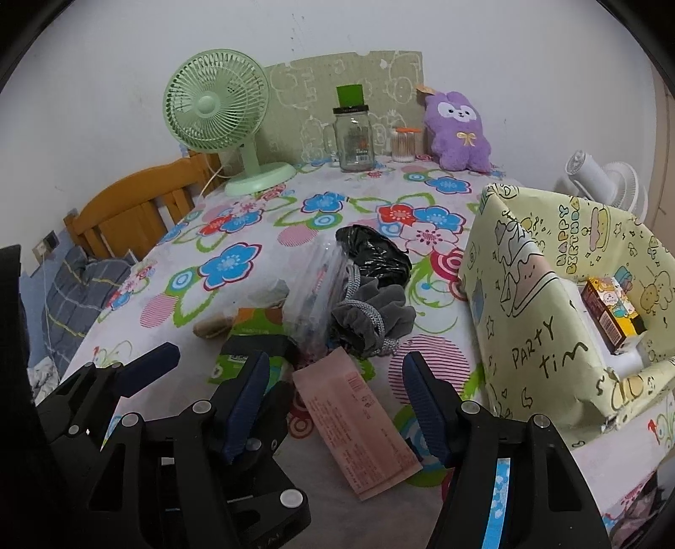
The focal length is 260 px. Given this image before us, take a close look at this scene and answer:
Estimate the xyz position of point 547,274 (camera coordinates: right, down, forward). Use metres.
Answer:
(0.086, -0.006, 0.079)

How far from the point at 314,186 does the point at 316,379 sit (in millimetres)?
396

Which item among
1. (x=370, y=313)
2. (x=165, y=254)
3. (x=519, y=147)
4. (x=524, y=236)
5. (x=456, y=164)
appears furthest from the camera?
(x=519, y=147)

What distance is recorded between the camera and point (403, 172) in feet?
1.553

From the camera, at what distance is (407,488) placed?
0.358ft

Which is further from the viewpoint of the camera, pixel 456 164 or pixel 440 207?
pixel 456 164

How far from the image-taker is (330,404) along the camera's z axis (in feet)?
0.470

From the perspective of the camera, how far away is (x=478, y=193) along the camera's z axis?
0.368 m

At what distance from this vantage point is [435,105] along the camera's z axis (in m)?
0.440

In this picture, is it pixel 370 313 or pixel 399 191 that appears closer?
pixel 370 313

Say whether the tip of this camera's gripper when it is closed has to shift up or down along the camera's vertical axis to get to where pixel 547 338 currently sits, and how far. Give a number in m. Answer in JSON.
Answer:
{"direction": "up", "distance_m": 0.018}

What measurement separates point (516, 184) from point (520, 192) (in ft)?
1.243

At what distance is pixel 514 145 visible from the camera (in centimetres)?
50.9

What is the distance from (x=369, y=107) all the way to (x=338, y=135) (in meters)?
0.170

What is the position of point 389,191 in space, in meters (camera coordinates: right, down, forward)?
(0.088, -0.162, 0.400)

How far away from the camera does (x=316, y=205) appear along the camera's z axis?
391 mm

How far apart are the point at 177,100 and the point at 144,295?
36.5 centimetres

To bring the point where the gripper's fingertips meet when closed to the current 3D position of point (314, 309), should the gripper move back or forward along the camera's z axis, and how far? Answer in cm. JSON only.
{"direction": "forward", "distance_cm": 4.3}

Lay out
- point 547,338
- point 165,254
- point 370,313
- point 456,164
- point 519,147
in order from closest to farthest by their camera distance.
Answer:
point 547,338 < point 370,313 < point 165,254 < point 456,164 < point 519,147

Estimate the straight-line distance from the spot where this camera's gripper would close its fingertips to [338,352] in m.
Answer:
0.039

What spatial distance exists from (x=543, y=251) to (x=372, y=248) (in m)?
0.150

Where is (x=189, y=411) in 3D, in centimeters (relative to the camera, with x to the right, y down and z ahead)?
(-5.0, 4.2, 7.2)

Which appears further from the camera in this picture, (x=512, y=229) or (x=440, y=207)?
(x=440, y=207)

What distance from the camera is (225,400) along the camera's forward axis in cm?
8.1

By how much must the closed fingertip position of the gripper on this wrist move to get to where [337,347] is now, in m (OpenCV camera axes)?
(0.000, 0.003, 0.044)

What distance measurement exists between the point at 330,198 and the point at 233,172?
1.373 feet

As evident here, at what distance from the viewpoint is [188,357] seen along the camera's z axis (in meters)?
0.201
